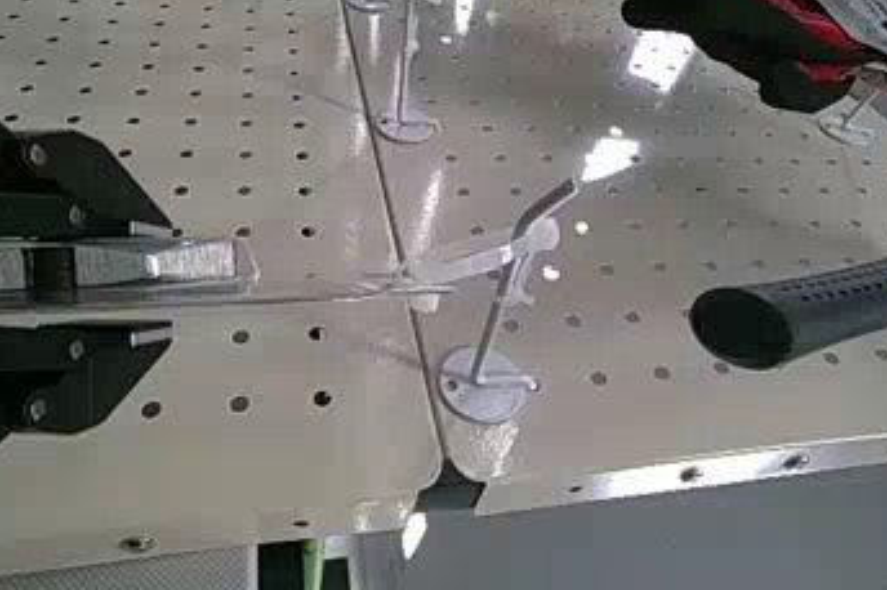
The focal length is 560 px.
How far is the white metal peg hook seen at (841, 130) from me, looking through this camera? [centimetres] 39.5 cm
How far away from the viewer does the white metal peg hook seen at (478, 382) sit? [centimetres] 21.0 cm
